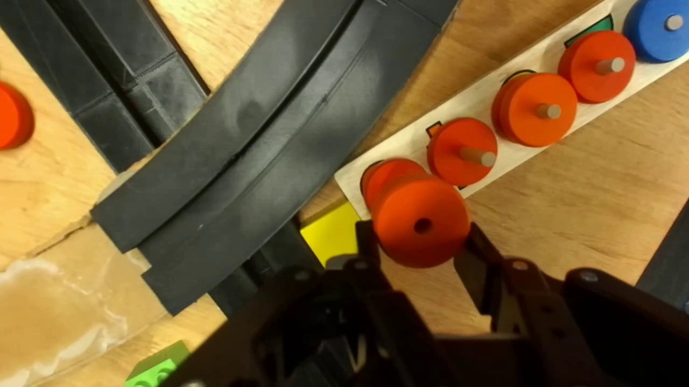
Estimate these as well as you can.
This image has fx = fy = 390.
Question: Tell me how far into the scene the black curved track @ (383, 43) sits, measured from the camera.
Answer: approximately 174 mm

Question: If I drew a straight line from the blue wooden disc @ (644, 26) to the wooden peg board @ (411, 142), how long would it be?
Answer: approximately 132 mm

